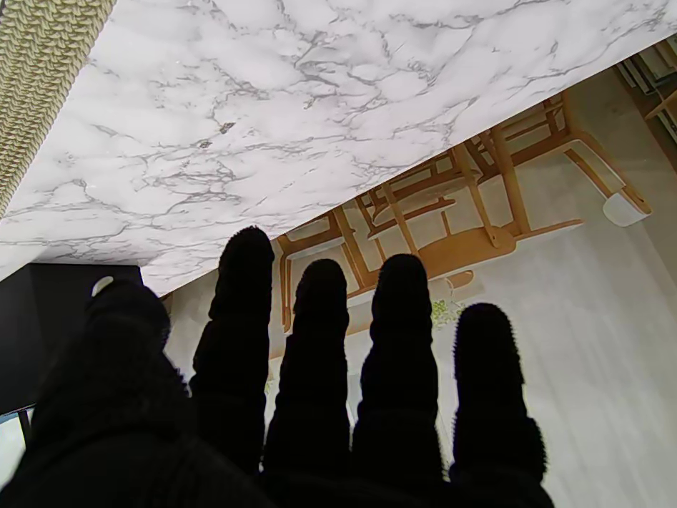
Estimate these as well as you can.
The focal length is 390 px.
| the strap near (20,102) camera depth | 0.186 m |
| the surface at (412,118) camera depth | 0.375 m |
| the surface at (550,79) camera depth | 0.393 m |
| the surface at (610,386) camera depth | 0.554 m |
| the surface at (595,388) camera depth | 0.558 m |
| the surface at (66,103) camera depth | 0.208 m |
